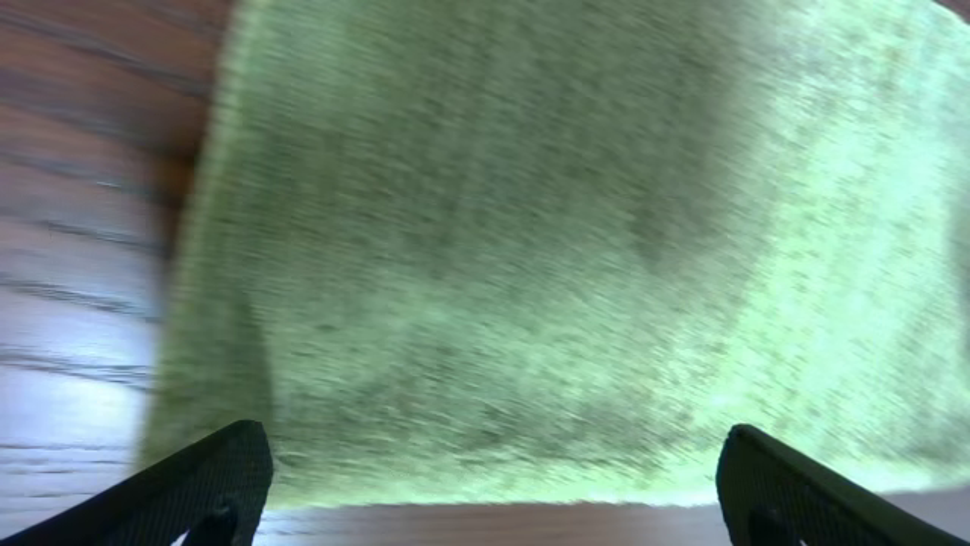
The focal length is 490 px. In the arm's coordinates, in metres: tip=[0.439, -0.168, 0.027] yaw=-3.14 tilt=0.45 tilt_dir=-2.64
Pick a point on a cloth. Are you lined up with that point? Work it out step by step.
Cloth: pixel (578, 229)
Where the gripper would land: (432, 372)
Offset right in the image ≈ 0.040 m
Offset up in the image ≈ 0.035 m
Image right, in the arm's axes = (cos(yaw), sin(yaw)) = (cos(-3.14), sin(-3.14)) = (-1.000, -0.002)
Image up, in the arm's axes = (-sin(yaw), cos(yaw)) = (0.002, -1.000)
Move = offset right × image right + offset up × image up = 0.040 × (-1.000, -0.002) + 0.035 × (0.002, -1.000) = (-0.040, -0.035) m
Goal = tip + move = (0.439, -0.168) + (-0.040, -0.035) = (0.399, -0.203) m
Length of the move = √((-0.040)² + (-0.035)²) = 0.053 m
Lined up (within 0.02 m)? 0.053 ≥ 0.02, so no
